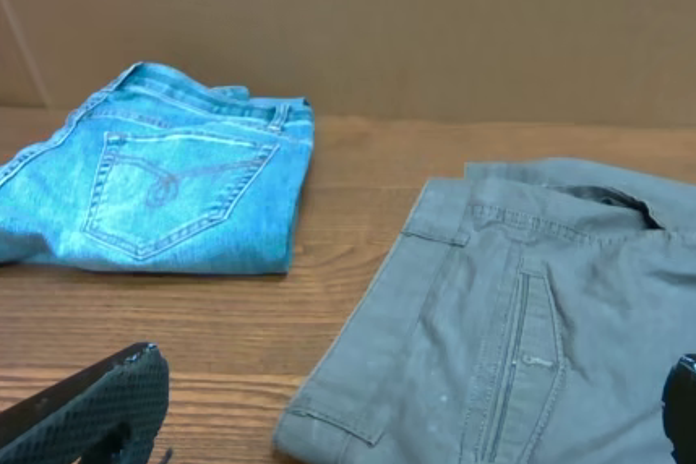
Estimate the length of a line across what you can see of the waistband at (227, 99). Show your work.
Real size ≈ 19.5 cm
Endpoints: (122, 74), (312, 120)
Apparent size = √((312 - 122)² + (120 - 74)²) = 195 px
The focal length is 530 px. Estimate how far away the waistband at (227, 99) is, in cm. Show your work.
Depth = focal length · real size / apparent size = 530 · 19.5 / 195 = 53.0 cm
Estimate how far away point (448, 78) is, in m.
0.598
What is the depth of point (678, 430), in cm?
9.2
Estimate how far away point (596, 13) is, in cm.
55.8
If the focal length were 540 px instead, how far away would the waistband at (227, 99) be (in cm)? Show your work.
Depth = focal length · real size / apparent size = 540 · 19.5 / 195 = 54.0 cm
